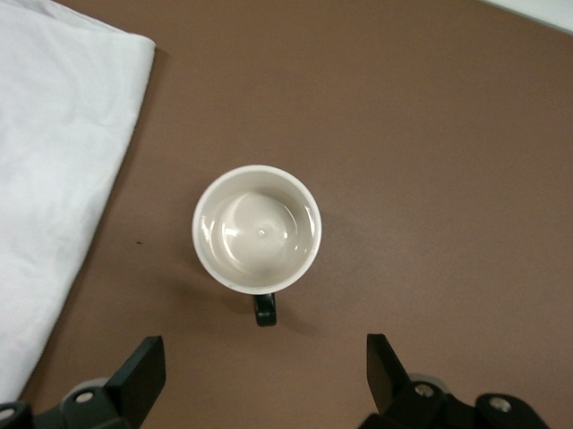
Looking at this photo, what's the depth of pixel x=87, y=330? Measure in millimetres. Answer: Somewhere near 319 mm.
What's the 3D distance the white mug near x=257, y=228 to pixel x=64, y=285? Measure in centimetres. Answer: Straight line: 18.4 cm.
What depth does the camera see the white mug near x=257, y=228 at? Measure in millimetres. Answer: The depth is 333 mm.
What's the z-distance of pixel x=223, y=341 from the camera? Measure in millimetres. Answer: It's about 322 mm away.
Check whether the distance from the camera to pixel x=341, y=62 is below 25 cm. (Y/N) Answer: N
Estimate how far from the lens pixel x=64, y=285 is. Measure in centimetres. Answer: 31.6 cm or so.
